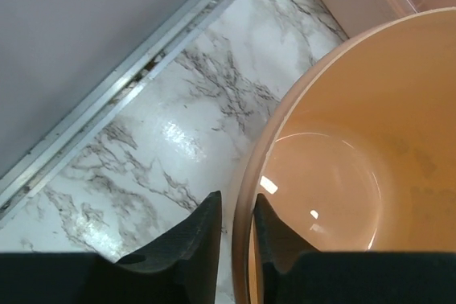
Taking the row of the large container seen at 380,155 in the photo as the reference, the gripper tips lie below it.
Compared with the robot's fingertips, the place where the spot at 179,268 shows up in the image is lower.
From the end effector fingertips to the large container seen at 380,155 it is 15.4 centimeters.
